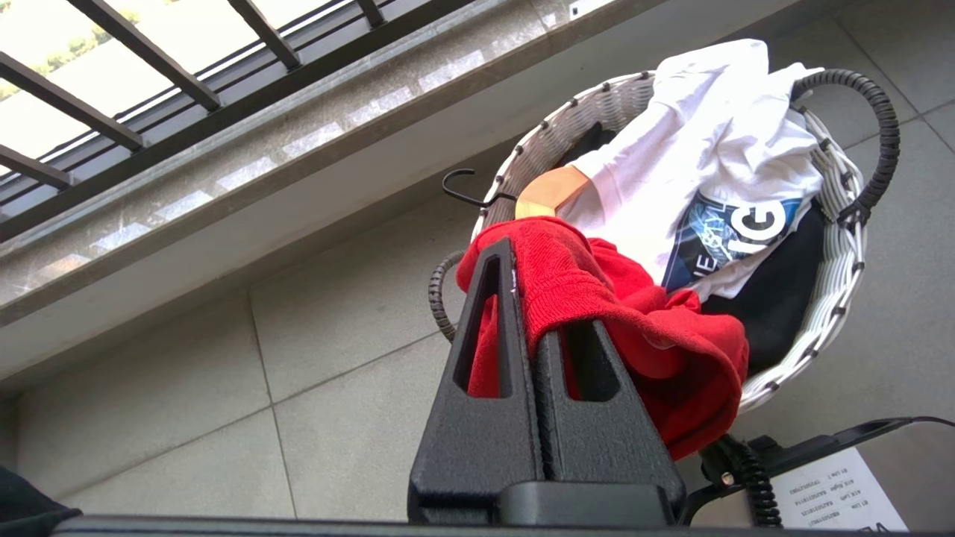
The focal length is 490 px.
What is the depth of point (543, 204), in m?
0.501
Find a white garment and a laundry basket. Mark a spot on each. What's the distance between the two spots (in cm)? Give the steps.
White garment: at (704, 176), depth ~ 45.9 cm
Laundry basket: at (612, 103), depth ~ 53.8 cm
Gap across the image ~ 11.7 cm
Depth gap = 53.8 - 45.9 = 7.9 cm
Straight-line distance = sqrt(gap across the image**2 + depth gap**2) = sqrt(11.7**2 + 7.9**2) = 14.1 cm
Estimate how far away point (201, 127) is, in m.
0.663
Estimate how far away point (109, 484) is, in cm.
92.2
